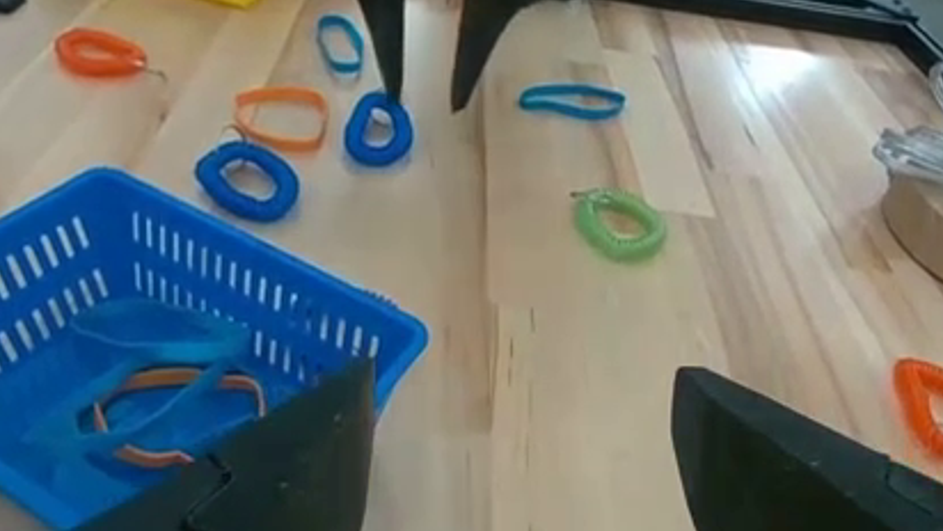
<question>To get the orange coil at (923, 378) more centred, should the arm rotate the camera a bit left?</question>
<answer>No.</answer>
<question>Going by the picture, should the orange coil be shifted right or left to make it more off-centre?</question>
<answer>Right.</answer>
